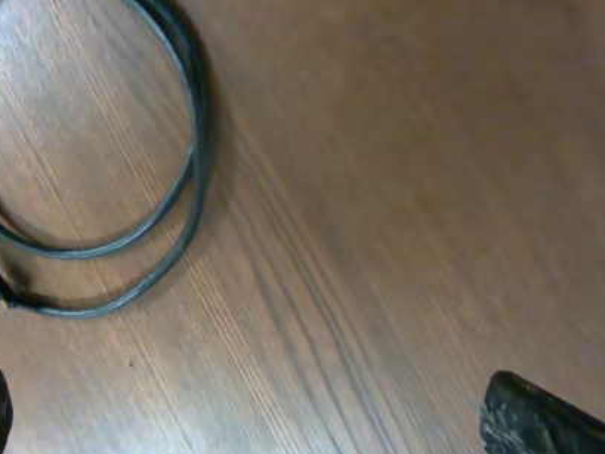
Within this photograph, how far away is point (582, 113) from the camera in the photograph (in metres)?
0.196

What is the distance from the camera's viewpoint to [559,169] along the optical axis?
200 mm

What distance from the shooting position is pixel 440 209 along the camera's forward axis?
0.682 feet

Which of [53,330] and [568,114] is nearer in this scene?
[568,114]

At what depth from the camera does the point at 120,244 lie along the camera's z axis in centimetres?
22.6

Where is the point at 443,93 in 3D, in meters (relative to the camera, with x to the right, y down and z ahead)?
(0.056, -0.054, 0.202)

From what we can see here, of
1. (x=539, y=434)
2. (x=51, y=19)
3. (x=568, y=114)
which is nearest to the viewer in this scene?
(x=539, y=434)

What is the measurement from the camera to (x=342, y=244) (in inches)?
8.46

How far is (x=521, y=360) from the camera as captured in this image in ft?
0.695

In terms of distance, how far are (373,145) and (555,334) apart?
108 mm

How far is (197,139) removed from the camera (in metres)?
0.212

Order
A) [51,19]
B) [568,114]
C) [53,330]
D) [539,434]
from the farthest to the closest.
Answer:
[53,330] → [51,19] → [568,114] → [539,434]

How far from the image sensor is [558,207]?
202mm

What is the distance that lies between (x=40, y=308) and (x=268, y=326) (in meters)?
0.121

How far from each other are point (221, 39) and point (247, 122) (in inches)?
1.50

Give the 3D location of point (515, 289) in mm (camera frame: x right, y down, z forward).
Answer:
(87, 26, 208)

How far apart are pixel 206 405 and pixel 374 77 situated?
17.2cm

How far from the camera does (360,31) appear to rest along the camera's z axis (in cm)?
20.2

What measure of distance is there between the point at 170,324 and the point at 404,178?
0.129 metres

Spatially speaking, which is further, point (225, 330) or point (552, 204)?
point (225, 330)

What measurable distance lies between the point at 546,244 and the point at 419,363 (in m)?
0.071

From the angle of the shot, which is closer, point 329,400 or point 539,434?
point 539,434

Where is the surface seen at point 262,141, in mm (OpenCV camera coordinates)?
(-18, -38, 213)
